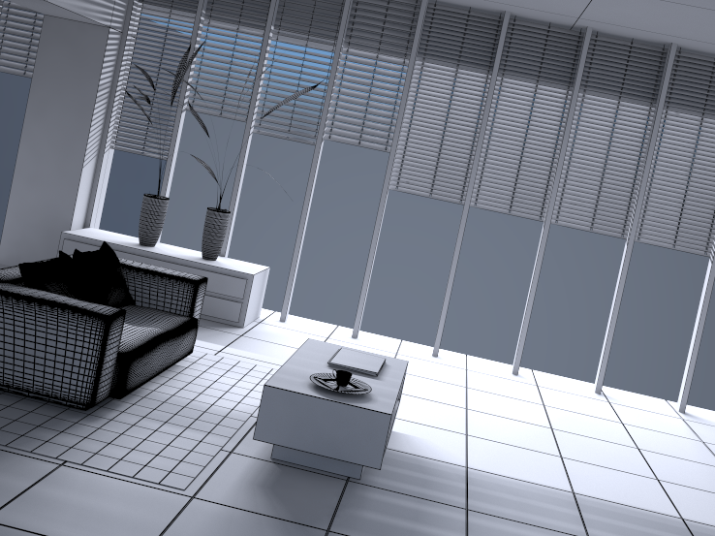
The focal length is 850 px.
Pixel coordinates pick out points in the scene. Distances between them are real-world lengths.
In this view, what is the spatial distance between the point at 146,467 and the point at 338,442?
91 cm

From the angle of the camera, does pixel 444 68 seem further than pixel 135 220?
No

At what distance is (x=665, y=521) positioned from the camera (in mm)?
4673

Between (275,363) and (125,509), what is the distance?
268cm

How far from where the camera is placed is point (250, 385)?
18.4ft

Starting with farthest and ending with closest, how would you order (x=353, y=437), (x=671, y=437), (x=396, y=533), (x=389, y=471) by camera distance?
(x=671, y=437) → (x=389, y=471) → (x=353, y=437) → (x=396, y=533)

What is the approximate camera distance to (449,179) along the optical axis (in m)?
7.49

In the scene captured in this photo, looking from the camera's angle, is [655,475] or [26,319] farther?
[655,475]

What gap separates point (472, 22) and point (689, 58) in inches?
74.4

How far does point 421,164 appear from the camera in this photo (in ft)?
24.6

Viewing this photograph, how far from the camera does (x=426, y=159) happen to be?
7469 millimetres

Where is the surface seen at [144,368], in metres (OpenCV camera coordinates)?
(-1.18, 0.55, 4.86)

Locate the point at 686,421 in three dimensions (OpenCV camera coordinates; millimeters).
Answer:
(2698, 1249, 7043)

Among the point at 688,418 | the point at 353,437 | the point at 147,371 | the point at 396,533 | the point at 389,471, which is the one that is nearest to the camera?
the point at 396,533

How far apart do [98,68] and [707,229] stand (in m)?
5.45

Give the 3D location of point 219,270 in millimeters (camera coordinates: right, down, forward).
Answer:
(-1132, 17, 7098)

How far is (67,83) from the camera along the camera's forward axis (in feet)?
24.3

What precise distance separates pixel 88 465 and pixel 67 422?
0.53 metres

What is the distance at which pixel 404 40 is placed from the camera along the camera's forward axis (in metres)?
7.40

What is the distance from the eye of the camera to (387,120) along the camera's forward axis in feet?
24.6

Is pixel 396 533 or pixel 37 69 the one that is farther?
pixel 37 69

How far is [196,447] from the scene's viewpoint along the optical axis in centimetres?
439

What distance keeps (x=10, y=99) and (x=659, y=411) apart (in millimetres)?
11994
